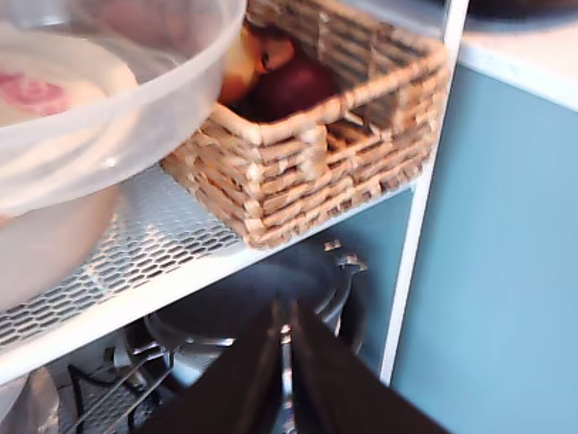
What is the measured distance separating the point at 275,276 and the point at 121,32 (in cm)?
33.6

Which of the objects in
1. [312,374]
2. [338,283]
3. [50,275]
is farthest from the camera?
[338,283]

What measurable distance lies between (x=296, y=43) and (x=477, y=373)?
414mm

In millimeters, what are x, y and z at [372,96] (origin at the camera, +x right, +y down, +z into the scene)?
(56, -81, 429)

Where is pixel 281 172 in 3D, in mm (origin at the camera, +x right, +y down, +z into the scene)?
(-5, -29, 414)

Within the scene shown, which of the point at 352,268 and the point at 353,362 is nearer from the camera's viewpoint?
the point at 353,362

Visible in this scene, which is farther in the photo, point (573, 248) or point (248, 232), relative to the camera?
point (573, 248)

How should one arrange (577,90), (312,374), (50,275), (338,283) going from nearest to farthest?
(312,374) → (50,275) → (577,90) → (338,283)

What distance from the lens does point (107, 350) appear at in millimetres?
708

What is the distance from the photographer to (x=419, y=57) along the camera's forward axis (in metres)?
0.490

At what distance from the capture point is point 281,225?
449mm

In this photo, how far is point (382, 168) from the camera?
49.2cm

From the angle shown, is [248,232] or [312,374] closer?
[312,374]

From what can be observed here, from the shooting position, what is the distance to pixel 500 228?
61.1 centimetres

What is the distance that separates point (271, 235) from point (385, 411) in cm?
35.9

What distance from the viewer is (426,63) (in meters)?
0.456

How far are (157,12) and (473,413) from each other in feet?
1.867

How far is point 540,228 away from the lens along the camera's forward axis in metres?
0.573

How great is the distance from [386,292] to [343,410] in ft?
2.031

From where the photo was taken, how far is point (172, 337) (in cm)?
61.9

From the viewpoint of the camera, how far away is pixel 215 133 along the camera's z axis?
41.8 cm

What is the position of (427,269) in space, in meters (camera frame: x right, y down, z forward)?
(0.153, 0.058, 0.719)

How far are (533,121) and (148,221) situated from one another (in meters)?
0.320
